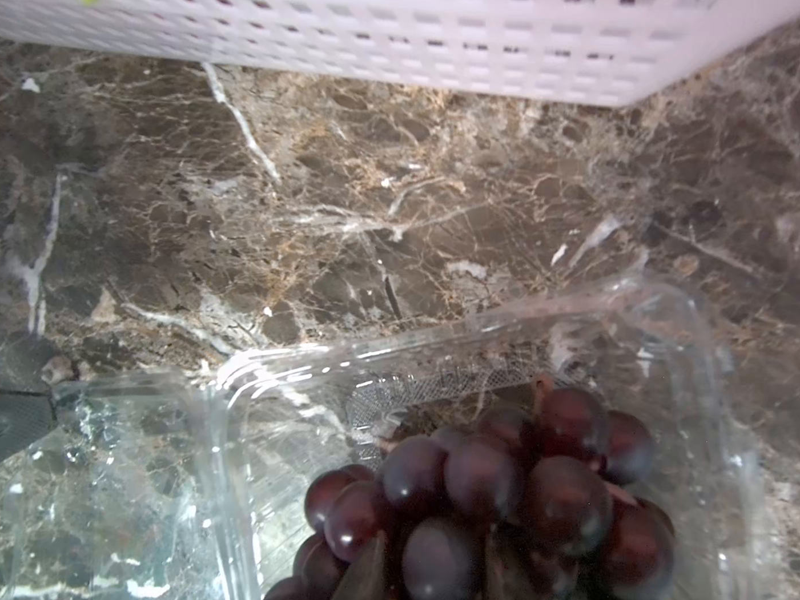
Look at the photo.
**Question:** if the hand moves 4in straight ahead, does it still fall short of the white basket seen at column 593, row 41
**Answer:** no

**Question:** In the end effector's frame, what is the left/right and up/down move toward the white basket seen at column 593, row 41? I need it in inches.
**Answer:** 1.5 to the right, 4.1 up

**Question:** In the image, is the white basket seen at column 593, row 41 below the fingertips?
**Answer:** no

